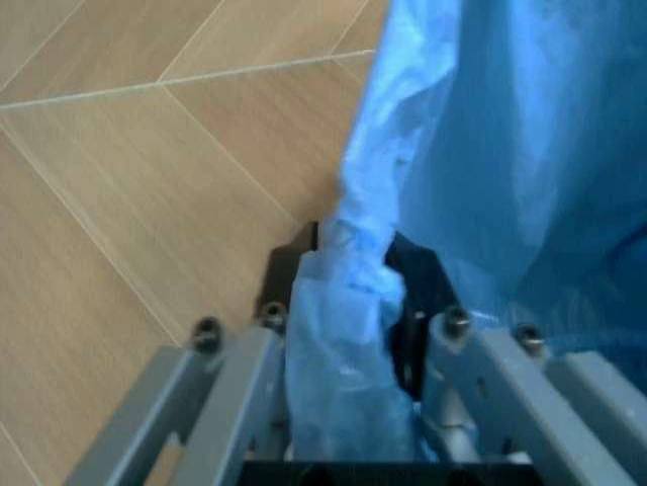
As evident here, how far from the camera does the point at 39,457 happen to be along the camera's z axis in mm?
290

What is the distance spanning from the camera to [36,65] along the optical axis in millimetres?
386

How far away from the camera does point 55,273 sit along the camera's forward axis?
32.7cm

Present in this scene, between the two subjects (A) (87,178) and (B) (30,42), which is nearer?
(A) (87,178)

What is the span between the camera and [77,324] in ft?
1.031

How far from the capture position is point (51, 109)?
37.1 centimetres

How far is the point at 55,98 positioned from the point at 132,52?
9.6 cm

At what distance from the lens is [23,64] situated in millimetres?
387

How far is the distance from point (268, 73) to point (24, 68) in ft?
0.967

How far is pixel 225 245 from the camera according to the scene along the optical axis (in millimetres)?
329

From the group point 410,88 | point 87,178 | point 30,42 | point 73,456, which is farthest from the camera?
point 30,42

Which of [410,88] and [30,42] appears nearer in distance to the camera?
[410,88]

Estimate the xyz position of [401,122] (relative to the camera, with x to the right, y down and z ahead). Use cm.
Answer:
(2.7, -3.1, 10.9)

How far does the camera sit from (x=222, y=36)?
0.385 meters

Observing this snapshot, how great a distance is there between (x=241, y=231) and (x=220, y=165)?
62 mm

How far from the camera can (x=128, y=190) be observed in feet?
1.134

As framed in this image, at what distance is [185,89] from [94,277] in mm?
180

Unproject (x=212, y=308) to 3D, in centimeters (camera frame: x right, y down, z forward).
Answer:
(-10.5, 4.6, 31.4)

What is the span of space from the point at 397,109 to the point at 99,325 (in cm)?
33.1

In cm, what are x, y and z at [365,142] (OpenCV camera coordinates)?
(1.4, -2.4, 10.3)

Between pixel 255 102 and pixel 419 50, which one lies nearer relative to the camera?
pixel 419 50

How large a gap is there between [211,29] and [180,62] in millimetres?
48

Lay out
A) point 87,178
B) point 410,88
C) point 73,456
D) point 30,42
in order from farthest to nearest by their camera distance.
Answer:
point 30,42, point 87,178, point 73,456, point 410,88
